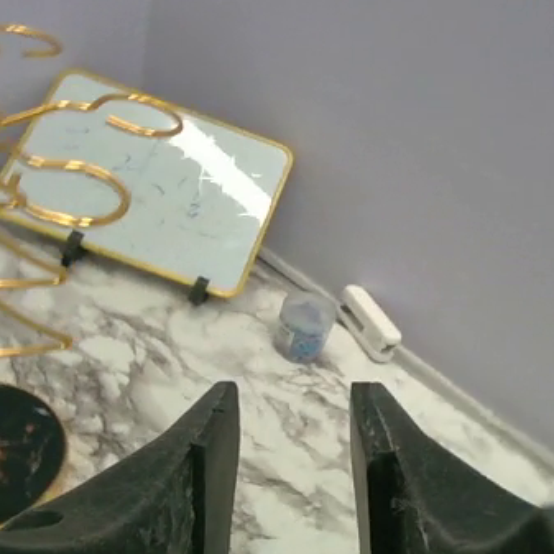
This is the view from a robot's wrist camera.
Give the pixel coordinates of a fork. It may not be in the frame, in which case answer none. none
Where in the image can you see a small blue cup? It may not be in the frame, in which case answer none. column 304, row 326
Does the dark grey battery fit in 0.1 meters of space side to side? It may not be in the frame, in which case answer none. none
